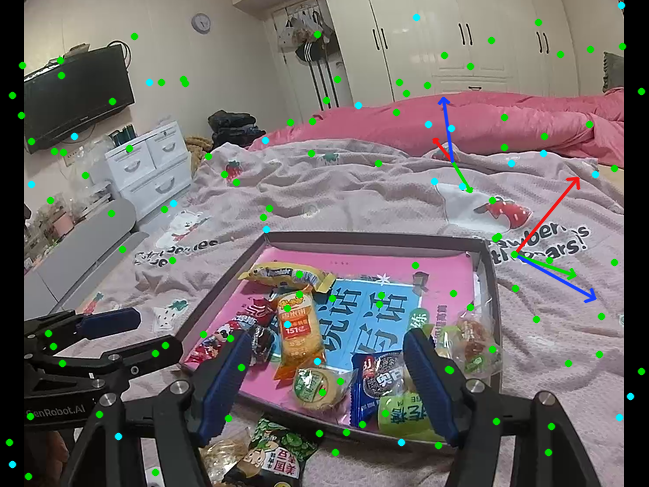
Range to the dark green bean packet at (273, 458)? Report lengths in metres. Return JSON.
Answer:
{"answer_m": 0.133}
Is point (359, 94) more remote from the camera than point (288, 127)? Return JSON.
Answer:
{"answer": true}
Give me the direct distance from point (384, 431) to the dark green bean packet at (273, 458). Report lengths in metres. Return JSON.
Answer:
{"answer_m": 0.077}
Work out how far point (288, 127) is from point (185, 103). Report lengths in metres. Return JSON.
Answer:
{"answer_m": 1.410}
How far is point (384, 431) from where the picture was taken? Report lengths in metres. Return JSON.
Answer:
{"answer_m": 0.140}
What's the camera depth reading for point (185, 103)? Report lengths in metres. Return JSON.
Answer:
{"answer_m": 1.748}
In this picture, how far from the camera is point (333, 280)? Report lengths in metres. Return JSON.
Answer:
{"answer_m": 0.309}
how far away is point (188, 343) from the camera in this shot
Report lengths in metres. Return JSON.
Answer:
{"answer_m": 0.258}
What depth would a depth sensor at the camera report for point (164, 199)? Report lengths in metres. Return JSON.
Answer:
{"answer_m": 1.320}
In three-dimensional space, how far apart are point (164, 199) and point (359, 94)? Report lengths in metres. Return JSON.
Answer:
{"answer_m": 2.003}
